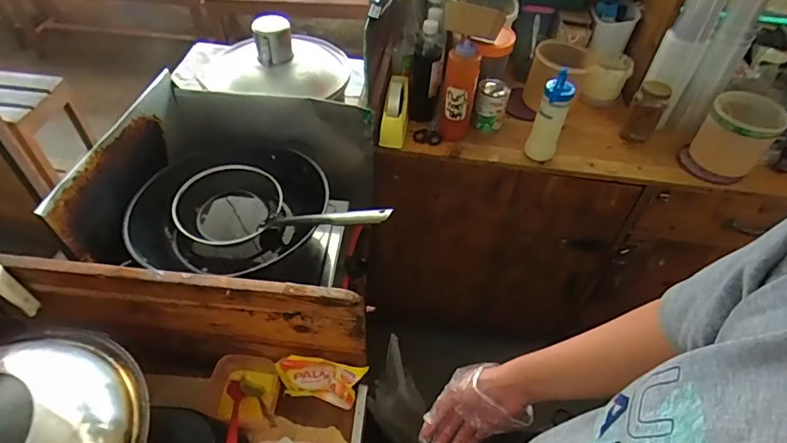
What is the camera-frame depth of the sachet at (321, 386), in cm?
73.6
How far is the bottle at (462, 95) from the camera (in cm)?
106.0
